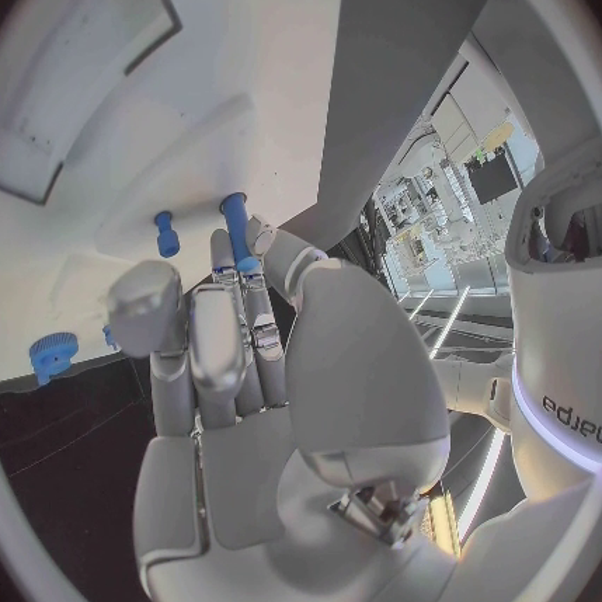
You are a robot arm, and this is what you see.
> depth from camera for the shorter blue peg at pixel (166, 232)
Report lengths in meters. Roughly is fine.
0.09
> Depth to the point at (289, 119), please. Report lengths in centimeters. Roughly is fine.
10
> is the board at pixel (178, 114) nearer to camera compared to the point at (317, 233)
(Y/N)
Y
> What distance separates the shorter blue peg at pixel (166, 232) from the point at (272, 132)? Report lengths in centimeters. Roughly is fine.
8
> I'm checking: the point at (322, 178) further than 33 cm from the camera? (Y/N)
N
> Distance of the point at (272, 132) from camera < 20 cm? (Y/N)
Y
